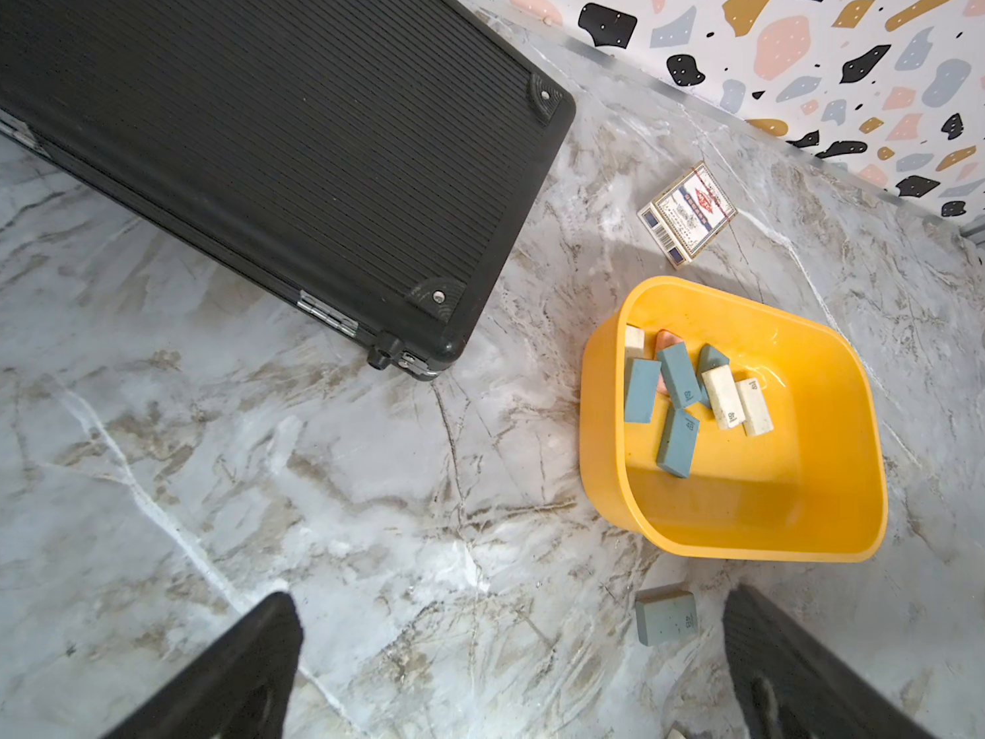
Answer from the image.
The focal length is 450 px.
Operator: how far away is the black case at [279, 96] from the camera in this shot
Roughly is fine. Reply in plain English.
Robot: The photo places the black case at a depth of 23 centimeters.
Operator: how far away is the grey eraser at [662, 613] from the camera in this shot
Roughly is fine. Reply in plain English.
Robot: The photo places the grey eraser at [662, 613] at a depth of 30 centimeters.
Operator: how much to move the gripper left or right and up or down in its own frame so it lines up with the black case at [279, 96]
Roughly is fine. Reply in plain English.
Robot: The alignment correction needed for the black case at [279, 96] in the gripper's frame is 12 centimeters to the left and 10 centimeters up.
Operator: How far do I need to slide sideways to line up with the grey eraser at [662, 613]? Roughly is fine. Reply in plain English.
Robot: The lateral move that lines the hand up with the grey eraser at [662, 613] is 10 centimeters to the right.
